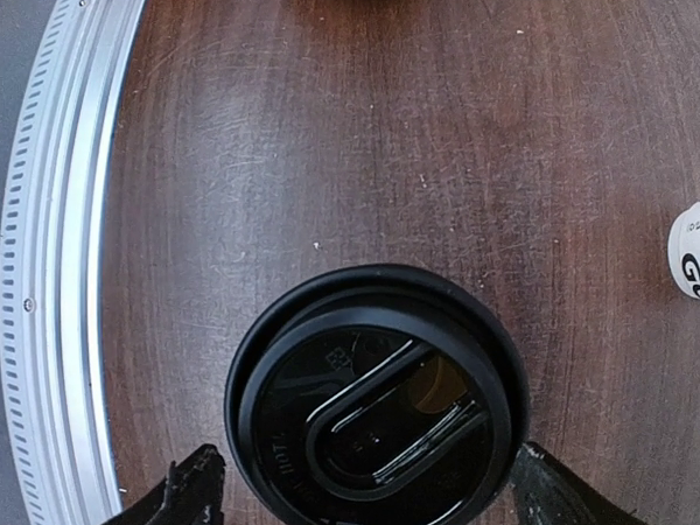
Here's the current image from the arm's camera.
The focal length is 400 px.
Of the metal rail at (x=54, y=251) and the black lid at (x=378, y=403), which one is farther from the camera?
the metal rail
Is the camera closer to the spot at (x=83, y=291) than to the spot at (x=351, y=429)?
no
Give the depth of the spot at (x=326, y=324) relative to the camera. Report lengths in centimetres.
9.3 centimetres
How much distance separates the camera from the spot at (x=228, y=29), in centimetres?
23.9 centimetres
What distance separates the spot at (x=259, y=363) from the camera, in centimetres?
9.7 centimetres
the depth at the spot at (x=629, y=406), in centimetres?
19.3 centimetres
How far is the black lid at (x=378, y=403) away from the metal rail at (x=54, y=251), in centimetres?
27.5 centimetres
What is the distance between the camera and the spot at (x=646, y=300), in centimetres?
19.7 centimetres
